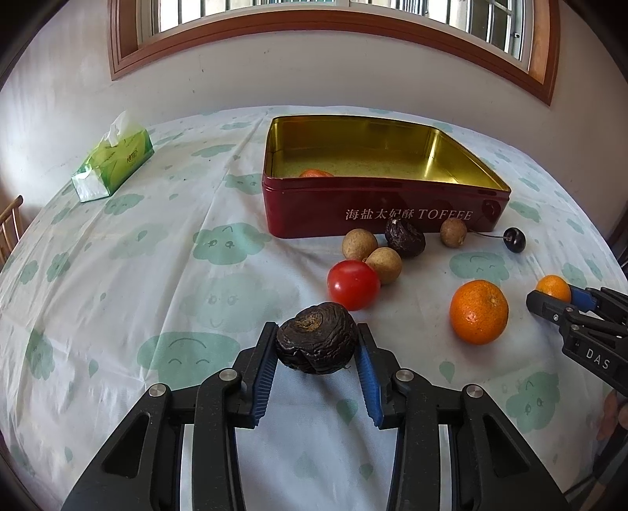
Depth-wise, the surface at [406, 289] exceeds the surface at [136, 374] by 2 in.
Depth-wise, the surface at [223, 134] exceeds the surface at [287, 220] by 7 in.
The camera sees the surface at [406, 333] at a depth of 5 in.
